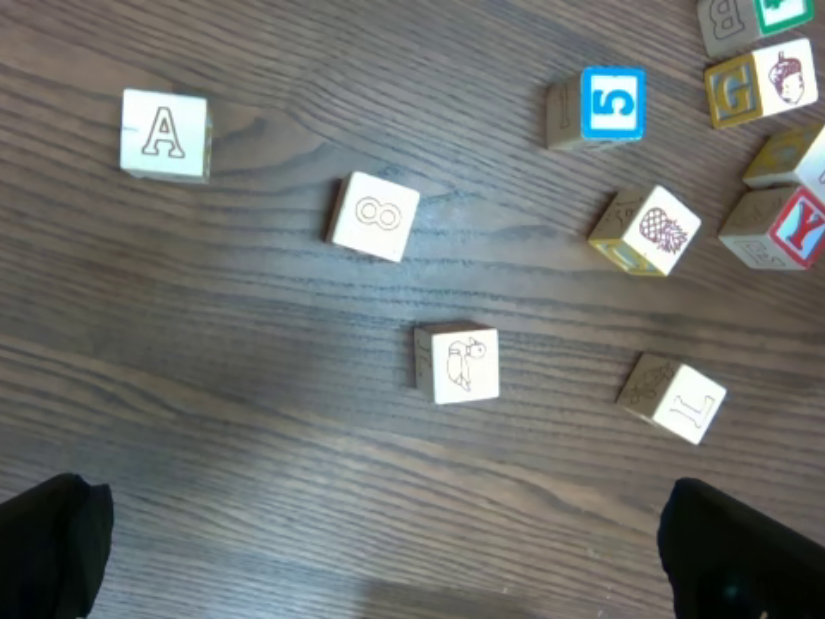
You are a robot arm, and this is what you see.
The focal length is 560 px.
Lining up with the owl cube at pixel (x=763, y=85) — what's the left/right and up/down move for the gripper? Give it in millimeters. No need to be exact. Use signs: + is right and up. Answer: [183, 54]
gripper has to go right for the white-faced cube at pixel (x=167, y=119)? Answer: No.
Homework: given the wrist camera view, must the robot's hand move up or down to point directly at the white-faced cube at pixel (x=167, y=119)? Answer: up
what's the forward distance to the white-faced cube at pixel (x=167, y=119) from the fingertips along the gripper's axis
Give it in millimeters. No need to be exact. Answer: 147
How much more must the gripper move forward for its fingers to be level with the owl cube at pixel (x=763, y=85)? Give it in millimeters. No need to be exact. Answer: 203
